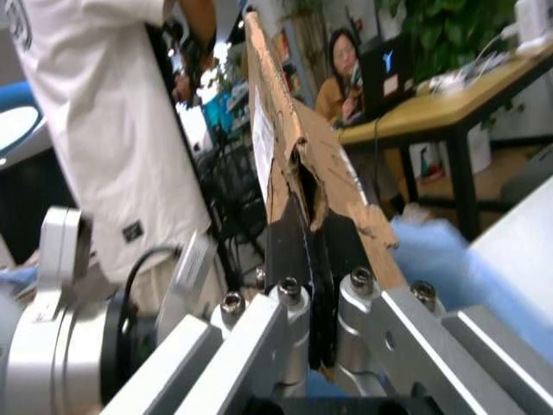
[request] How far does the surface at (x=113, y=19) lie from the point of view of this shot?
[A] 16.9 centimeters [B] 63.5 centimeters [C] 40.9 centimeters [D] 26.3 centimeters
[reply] [B] 63.5 centimeters
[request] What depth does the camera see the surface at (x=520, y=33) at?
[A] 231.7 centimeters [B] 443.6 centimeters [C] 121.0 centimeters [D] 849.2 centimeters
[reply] [C] 121.0 centimeters
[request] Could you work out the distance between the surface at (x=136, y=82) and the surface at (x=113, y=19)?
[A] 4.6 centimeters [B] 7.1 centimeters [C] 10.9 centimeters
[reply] [C] 10.9 centimeters
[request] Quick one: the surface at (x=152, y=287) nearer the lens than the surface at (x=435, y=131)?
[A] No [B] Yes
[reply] [B] Yes
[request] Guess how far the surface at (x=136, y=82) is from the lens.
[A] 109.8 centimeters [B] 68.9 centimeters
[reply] [B] 68.9 centimeters
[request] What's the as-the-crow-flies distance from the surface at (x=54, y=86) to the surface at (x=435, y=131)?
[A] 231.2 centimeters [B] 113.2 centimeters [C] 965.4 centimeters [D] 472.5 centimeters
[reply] [B] 113.2 centimeters
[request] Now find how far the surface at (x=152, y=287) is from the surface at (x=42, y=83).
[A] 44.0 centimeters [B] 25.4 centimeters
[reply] [A] 44.0 centimeters
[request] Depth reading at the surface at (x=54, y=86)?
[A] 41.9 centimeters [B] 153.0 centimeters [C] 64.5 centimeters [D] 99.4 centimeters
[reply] [C] 64.5 centimeters
